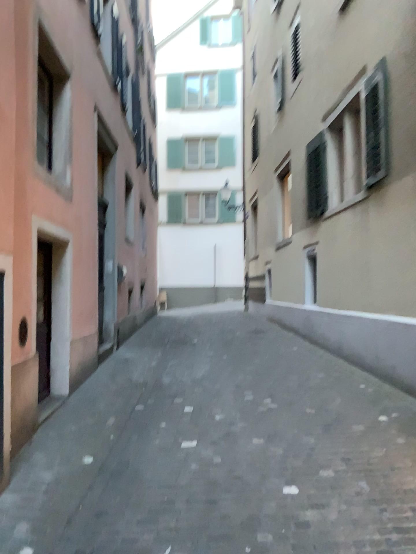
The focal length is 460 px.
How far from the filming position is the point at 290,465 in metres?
3.19

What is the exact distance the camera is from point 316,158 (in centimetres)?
323

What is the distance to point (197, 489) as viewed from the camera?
2873mm

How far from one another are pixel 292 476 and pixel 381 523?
0.66 metres

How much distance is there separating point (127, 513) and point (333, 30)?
10.2 feet

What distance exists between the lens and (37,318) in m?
4.22

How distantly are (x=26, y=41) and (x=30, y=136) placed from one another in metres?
0.66

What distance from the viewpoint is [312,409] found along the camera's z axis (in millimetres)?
4363

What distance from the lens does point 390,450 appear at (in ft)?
11.3

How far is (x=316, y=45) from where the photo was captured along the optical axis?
9.83ft

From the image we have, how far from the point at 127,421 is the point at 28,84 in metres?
2.90

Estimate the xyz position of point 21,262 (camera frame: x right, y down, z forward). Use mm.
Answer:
(-1271, -62, 3158)

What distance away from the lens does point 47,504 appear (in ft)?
8.83

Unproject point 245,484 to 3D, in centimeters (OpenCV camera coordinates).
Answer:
(24, 136, 292)

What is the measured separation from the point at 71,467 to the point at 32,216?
1879 millimetres

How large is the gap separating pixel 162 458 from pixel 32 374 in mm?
1334

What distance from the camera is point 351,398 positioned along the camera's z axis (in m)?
4.68

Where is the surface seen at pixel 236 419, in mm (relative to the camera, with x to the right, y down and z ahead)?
(261, 1339, 4141)
